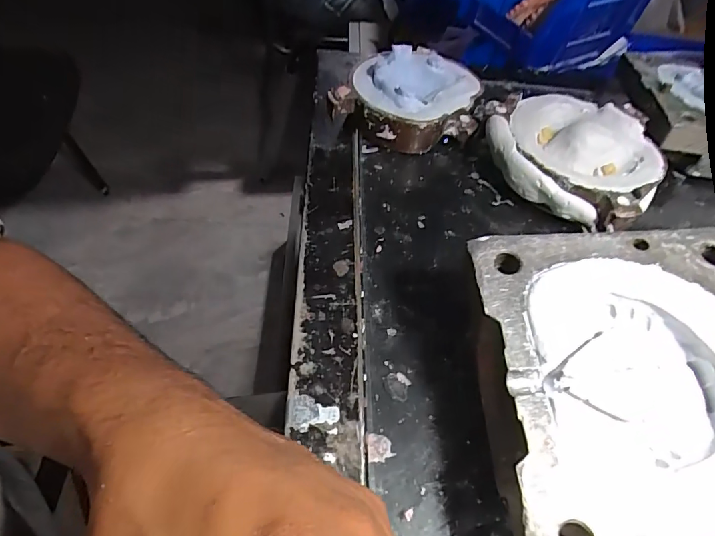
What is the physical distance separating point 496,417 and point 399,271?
102 mm

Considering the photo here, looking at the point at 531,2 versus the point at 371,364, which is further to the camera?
the point at 531,2

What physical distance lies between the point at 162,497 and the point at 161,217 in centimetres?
138.3

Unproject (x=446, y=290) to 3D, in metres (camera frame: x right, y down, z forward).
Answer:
(0.047, 0.012, 0.246)

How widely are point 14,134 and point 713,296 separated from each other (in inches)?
57.30

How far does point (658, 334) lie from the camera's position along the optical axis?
18.7 cm

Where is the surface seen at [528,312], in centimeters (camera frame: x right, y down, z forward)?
(6.6, 1.7, 18.1)

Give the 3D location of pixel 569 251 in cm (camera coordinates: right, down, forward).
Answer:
(8.8, -0.7, 19.6)

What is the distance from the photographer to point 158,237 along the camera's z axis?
137.6cm

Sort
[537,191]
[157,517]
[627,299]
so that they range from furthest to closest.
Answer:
[537,191]
[627,299]
[157,517]

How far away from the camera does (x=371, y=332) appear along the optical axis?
0.754 feet

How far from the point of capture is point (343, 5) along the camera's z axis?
105.1 cm

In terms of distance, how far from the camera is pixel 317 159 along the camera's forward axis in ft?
1.020

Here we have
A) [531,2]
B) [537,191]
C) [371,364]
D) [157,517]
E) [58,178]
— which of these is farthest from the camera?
[58,178]

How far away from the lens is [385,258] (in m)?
0.260

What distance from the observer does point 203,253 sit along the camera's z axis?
1343mm

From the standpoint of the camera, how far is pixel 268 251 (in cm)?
129.7

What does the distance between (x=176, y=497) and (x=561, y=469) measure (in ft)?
0.388

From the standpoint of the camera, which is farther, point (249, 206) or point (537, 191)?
point (249, 206)

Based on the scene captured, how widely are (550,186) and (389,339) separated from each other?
0.136 m

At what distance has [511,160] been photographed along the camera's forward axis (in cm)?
28.5

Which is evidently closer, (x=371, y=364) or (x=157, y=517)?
(x=157, y=517)

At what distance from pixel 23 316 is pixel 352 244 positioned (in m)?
0.171
